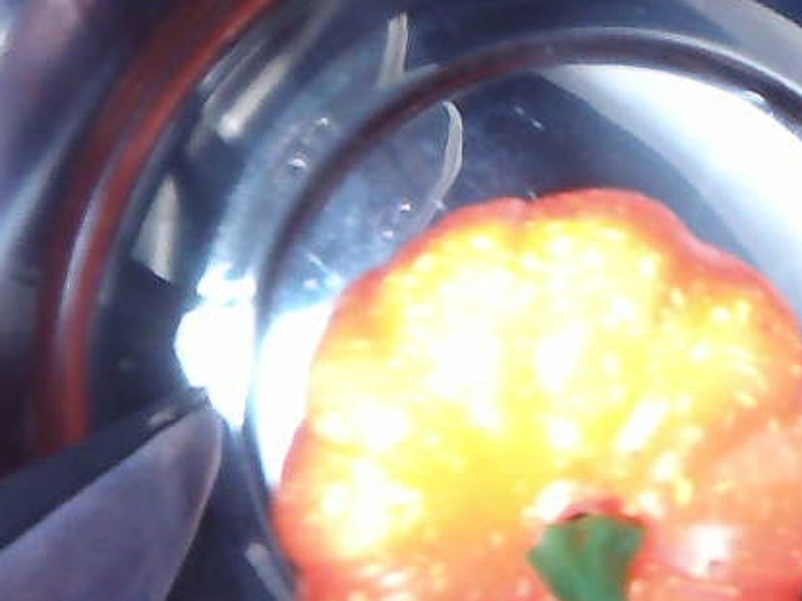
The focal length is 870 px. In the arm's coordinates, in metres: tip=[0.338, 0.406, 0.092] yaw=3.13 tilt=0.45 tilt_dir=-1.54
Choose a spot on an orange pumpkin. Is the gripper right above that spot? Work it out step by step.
Orange pumpkin: pixel (549, 360)
Where the gripper would land: (524, 407)
Offset right in the picture ≈ 0.003 m
Offset up in the picture ≈ 0.010 m
Picture right, in the arm's axes = (cos(yaw), sin(yaw)) = (cos(3.13), sin(3.13)) = (-1.000, 0.012)
Picture up, in the arm's axes = (-sin(yaw), cos(yaw)) = (-0.012, -1.000)
Move = offset right · picture right + offset up · picture up = 0.003 · (-1.000, 0.012) + 0.010 · (-0.012, -1.000) = (-0.003, -0.010) m
New position = tip + move = (0.338, 0.406) + (-0.003, -0.010) = (0.335, 0.396) m
Length of the move = √((-0.003)² + (-0.010)²) = 0.010 m
Lined up (within 0.02 m)? 0.010 < 0.02, so yes
